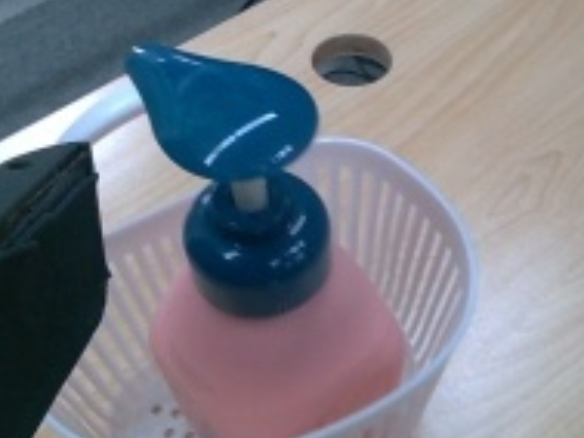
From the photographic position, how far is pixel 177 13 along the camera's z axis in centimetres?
149.9

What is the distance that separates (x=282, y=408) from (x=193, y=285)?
41 millimetres

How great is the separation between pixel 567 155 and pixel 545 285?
85 mm

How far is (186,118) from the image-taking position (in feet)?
0.45

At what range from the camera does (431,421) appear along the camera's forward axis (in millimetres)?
268

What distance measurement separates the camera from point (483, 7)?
0.43m

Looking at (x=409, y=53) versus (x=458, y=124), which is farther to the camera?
(x=409, y=53)

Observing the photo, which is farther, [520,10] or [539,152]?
[520,10]

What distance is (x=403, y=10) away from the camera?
1.415 feet

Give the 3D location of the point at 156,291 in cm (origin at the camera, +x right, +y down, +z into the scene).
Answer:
(-4.8, 2.6, 24.3)

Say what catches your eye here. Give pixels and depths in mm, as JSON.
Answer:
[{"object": "small white plastic basket", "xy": [406, 282], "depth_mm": 249}, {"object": "pink soap bottle", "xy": [282, 359], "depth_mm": 179}]

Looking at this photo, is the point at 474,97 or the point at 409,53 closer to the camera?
the point at 474,97

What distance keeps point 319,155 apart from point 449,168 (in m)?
0.13

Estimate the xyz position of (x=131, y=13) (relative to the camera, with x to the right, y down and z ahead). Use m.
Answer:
(-0.358, -0.462, 1.508)

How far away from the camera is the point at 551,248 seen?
313 mm

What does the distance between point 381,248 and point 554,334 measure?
9.4cm

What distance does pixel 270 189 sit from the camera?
6.42 inches

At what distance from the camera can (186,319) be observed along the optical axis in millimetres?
188
